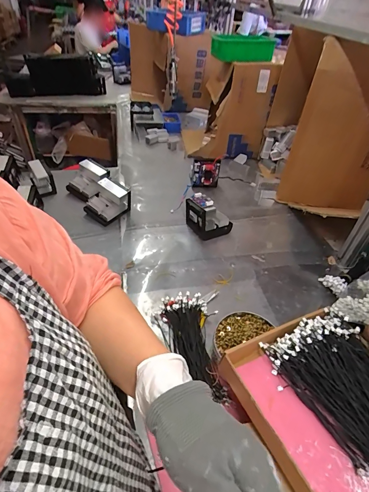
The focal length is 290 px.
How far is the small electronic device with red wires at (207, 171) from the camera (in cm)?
114.2
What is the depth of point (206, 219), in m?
0.894
